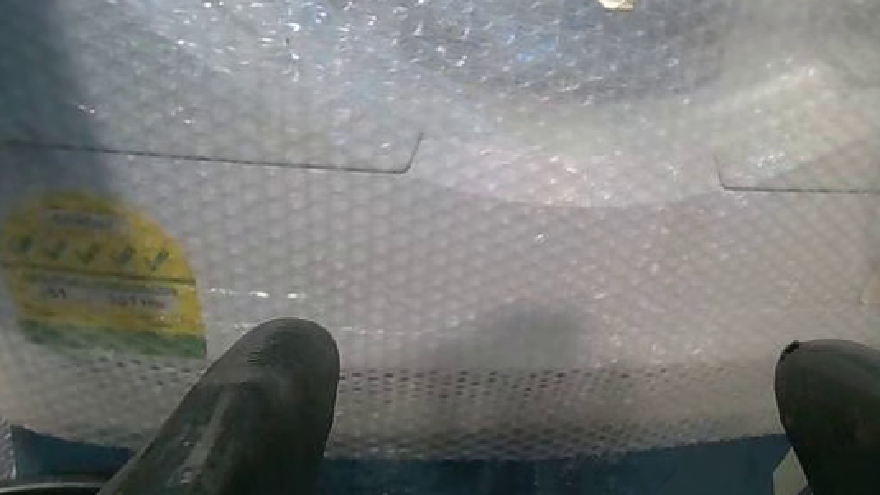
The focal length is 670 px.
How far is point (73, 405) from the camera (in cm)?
33.2
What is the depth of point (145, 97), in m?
0.25
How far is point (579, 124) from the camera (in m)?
0.28
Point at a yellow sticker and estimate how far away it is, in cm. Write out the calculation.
Location: (96, 275)
Edges: (0, 262), (194, 282)
Apparent span = √((194 - 0)² + (282 - 262)²) = 195 px
Real span ≈ 8.0 cm
Distance = focal length · real span / apparent span = 670 · 8.0 / 195 = 27.5 cm
